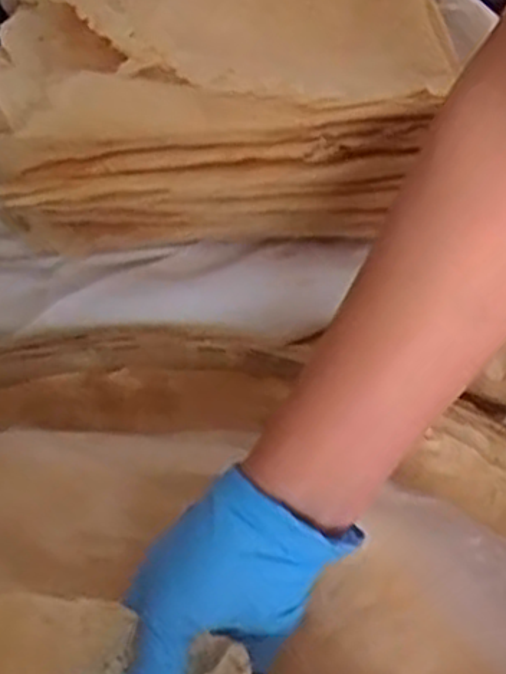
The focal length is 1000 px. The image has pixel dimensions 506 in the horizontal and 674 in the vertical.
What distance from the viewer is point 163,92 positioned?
60.2cm

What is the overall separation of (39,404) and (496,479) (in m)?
0.273

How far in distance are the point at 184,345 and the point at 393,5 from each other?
28.5 cm

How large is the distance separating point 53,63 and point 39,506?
0.276 metres

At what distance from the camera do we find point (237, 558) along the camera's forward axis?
1.504ft

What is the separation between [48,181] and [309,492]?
0.249 m

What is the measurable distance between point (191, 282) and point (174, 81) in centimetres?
12.6

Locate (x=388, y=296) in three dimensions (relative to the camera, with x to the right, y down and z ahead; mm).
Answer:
(60, -18, 440)

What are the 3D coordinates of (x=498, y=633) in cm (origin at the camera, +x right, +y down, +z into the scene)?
(11.2, 13.3, 46.9)

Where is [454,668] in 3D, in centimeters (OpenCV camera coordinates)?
(9.8, 15.8, 50.2)

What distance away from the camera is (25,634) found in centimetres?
50.0

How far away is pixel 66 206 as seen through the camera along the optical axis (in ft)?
1.948

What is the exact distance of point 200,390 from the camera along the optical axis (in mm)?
614

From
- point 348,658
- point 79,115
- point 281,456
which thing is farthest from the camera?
point 79,115

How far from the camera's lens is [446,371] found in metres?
0.444

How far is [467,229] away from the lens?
0.424 m

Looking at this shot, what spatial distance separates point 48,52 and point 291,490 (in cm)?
34.8

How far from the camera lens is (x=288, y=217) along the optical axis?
0.612 meters

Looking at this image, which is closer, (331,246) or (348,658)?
(348,658)

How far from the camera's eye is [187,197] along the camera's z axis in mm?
602

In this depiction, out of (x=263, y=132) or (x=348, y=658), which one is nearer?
(x=348, y=658)

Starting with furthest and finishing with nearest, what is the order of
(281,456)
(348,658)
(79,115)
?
1. (79,115)
2. (348,658)
3. (281,456)
